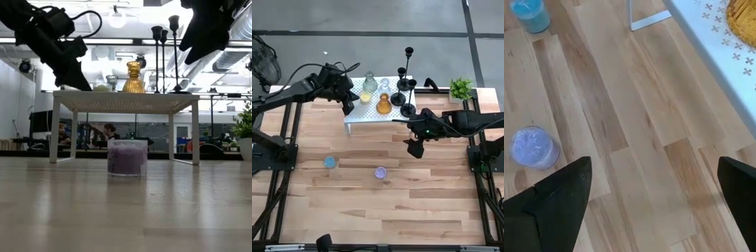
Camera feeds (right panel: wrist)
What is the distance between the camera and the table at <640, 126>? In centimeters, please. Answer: ~33.1 centimeters
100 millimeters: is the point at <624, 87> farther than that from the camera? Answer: yes
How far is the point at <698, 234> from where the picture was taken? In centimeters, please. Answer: ~28.0 centimeters
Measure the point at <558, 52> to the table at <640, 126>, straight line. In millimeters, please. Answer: ~187 millimeters
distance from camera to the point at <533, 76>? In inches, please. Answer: ~14.4 inches
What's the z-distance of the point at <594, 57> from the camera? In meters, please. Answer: ~0.373 meters
